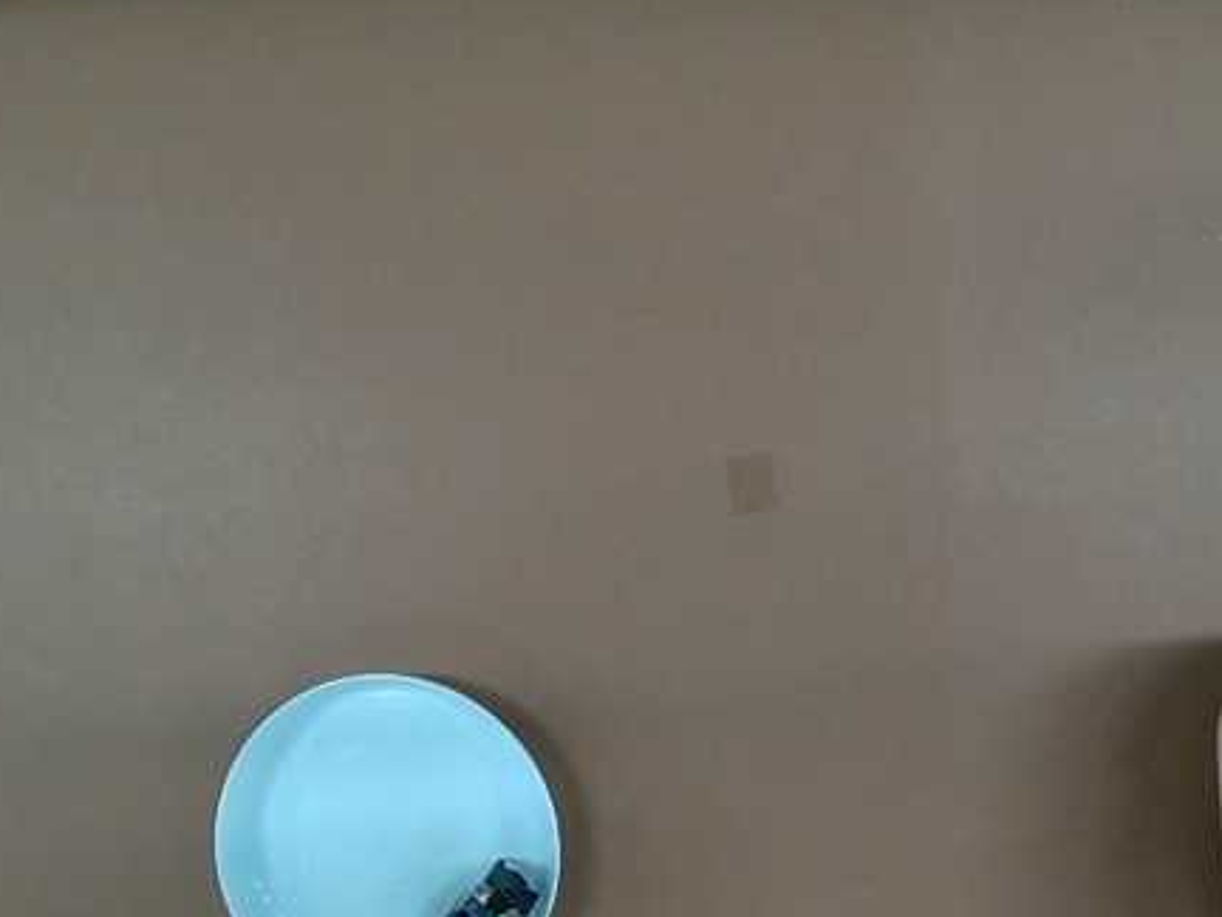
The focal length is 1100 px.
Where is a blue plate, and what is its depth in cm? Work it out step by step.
Pixel: (371, 802)
Edge pixels: (216, 847), (558, 847)
Apparent span = 558 - 216 = 342 px
Real span: about 18.2 cm
Distance = focal length * real span / apparent span = 1100 * 18.2 / 342 = 58.5 cm
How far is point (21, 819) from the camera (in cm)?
60.3
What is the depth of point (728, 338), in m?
0.565
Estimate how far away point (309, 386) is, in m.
0.580
